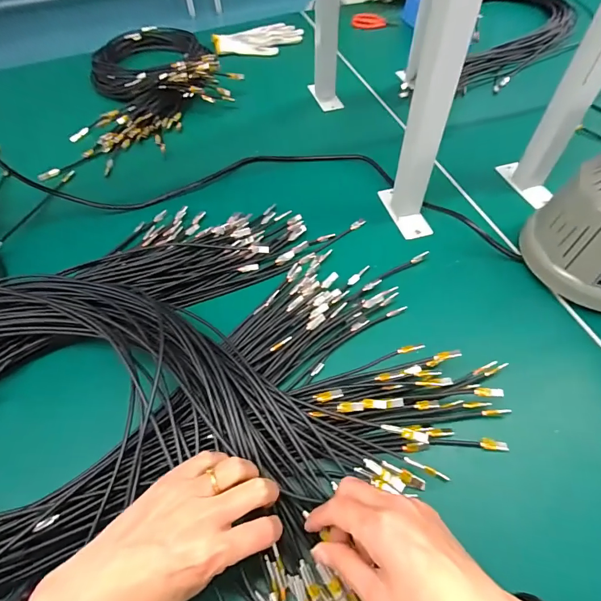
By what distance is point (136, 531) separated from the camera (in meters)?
0.234

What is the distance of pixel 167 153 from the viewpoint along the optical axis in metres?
0.633

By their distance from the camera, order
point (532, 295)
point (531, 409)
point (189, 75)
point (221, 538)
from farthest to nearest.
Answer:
point (189, 75) > point (532, 295) > point (531, 409) > point (221, 538)

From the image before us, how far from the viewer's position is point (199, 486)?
24.7cm

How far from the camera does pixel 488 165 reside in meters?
0.574

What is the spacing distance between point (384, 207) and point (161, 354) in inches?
13.92

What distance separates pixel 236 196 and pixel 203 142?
188 millimetres

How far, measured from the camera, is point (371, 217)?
50.9 cm

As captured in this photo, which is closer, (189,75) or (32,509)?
(32,509)

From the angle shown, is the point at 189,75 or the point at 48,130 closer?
the point at 189,75

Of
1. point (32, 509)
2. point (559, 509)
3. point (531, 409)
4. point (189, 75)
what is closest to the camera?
point (32, 509)

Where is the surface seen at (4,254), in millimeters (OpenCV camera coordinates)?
(-398, -62, 499)

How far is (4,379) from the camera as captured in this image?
1.287 ft

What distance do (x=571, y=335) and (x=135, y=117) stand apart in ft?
2.399

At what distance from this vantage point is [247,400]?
32.9cm

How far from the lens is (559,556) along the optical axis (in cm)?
31.1

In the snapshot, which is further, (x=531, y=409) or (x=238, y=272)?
(x=238, y=272)

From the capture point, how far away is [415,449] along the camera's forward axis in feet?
1.087

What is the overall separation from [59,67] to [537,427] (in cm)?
166.8

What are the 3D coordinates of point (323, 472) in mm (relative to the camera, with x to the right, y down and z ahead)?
(19, 145, 313)

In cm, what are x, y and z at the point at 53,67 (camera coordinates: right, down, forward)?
(-82.8, -78.0, 124.3)

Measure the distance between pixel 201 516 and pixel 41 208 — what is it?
0.521 meters

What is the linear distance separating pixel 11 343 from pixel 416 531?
1.412 feet
